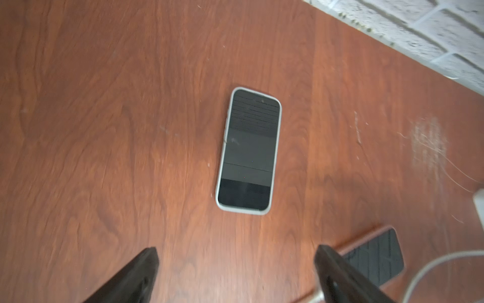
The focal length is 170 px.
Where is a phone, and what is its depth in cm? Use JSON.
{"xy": [244, 190], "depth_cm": 21.3}
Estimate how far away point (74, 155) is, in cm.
17.3
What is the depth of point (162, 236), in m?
0.188
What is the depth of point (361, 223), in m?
0.270
